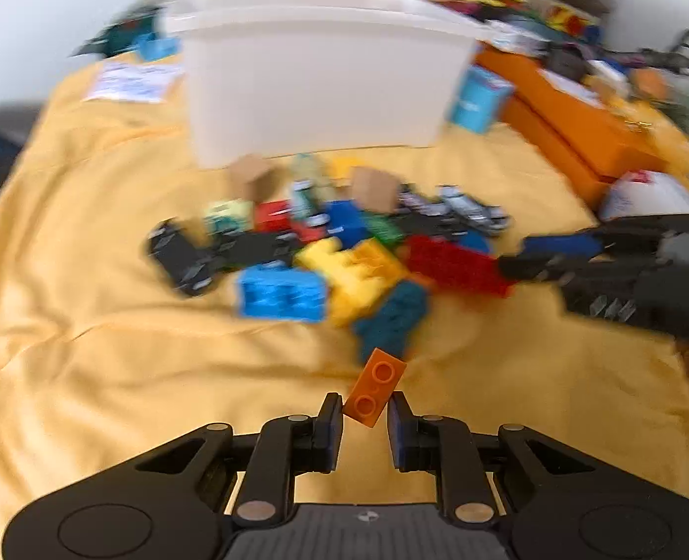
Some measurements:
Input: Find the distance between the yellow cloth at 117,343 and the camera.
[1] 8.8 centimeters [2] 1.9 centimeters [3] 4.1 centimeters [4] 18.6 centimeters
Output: 4
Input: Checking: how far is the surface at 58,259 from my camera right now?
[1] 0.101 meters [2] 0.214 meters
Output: 2
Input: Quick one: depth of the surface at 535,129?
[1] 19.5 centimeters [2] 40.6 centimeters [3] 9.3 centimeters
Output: 2
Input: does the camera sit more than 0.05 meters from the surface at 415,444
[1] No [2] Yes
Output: 2
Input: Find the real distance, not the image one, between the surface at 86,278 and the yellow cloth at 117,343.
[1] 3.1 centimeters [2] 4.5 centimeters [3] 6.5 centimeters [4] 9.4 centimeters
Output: 3
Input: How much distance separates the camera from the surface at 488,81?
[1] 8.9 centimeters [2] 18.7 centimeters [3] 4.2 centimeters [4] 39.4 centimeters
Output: 4
